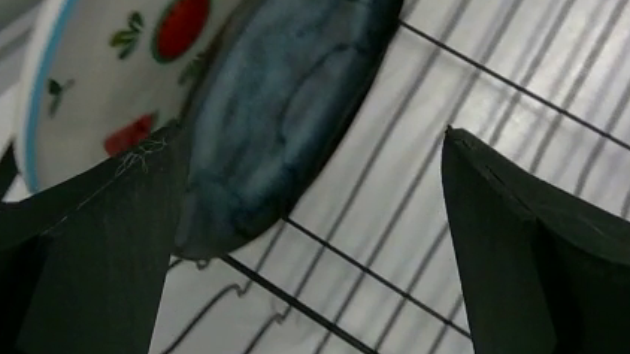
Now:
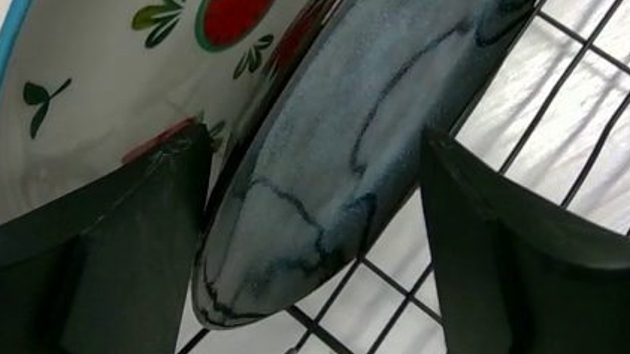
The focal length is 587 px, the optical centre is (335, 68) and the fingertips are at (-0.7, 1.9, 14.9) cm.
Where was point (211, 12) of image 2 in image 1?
[161, 35]
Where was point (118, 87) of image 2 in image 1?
[102, 86]
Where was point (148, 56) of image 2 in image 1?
[120, 65]
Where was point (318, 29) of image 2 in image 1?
[225, 39]
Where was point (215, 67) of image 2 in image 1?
[165, 75]
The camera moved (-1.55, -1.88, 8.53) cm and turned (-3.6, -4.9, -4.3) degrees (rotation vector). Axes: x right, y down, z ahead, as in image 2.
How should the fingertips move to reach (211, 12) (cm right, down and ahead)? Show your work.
In image 1: (161, 35)
Lens distortion: small
With the camera's turn undone = (161, 35) rotated by (3.6, 4.9, 4.3) degrees = (218, -12)
Disparity in y = -12 - 12 = -24 px
Pixels from centre = -12 - 68 = -80 px
Depth = (focal length * move down - pixels from centre * move ahead) / disparity = (587 * (-1.88) - (-80) * 8.53) / (-24) = (-1103.56 - (-682.4)) / (-24) = -421.16 / (-24) = 17.5 cm
Right of the camera = (x - centre x) * depth / focal length = (211 - 335) * 17.5 / 587 = -3.7 cm
Down from the camera = (y - centre y) * depth / focal length = (12 - 68) * 17.5 / 587 = -1.7 cm
Offset = (right, down, depth) - fingertips = (-3.7, -1.7, 17.5) - (-0.7, 1.9, 14.9) = (-3.0, -3.6, 2.6) cm
If I closed now, would that point be between the fingertips? no
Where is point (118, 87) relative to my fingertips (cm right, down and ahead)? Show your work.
In image 1: (102, 86)
Lens distortion: small
With the camera's turn undone = (102, 86) rotated by (3.6, 4.9, 4.3) degrees = (159, 34)
Disparity in y = 34 - 87 = -53 px
Pixels from centre = 34 - 68 = -34 px
Depth = (focal length * move down - pixels from centre * move ahead) / disparity = (587 * (-1.88) - (-34) * 8.53) / (-53) = (-1103.56 - (-290.02)) / (-53) = -813.54 / (-53) = 15.3 cm
Right of the camera = (x - centre x) * depth / focal length = (118 - 335) * 15.3 / 587 = -5.7 cm
Down from the camera = (y - centre y) * depth / focal length = (87 - 68) * 15.3 / 587 = 0.5 cm
Offset = (right, down, depth) - fingertips = (-5.7, 0.5, 15.3) - (-0.7, 1.9, 14.9) = (-5.0, -1.4, 0.4) cm
If I closed now, would that point be between the fingertips? maybe
